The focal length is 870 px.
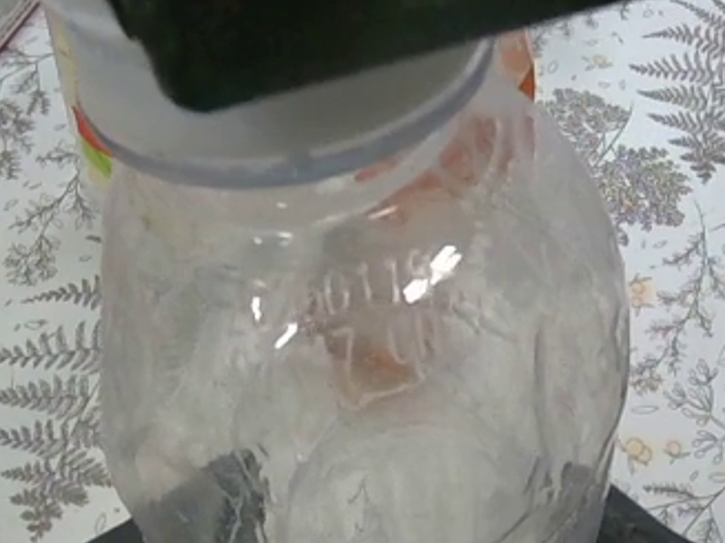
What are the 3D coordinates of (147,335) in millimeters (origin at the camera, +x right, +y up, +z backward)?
(-19, -6, -79)

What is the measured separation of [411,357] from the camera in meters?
0.073

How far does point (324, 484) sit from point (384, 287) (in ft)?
0.059

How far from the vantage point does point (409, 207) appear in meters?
0.072

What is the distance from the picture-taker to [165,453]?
0.264 ft

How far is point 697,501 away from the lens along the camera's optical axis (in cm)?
39.0

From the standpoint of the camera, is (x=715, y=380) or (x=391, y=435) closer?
(x=391, y=435)

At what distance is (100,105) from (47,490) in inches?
12.98

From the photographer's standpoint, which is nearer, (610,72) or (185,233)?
(185,233)

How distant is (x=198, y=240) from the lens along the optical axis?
7.3 centimetres

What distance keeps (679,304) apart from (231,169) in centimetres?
42.0

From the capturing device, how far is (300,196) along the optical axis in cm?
6.9

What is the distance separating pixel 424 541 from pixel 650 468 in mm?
352

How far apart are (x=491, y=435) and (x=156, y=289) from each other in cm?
3.2

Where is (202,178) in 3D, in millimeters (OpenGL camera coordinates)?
(-12, 7, -67)

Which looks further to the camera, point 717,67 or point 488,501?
point 717,67

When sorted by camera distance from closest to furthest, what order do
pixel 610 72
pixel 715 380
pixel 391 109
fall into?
1. pixel 391 109
2. pixel 715 380
3. pixel 610 72

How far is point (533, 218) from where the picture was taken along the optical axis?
0.265 ft

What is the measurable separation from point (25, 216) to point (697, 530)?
0.348 meters

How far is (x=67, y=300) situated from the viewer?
0.404 m

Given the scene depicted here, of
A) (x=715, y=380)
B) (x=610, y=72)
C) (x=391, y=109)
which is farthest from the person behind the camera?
(x=610, y=72)

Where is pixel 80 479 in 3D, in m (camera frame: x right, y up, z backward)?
(-0.117, -0.087, -0.362)

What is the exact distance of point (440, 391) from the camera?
0.243ft
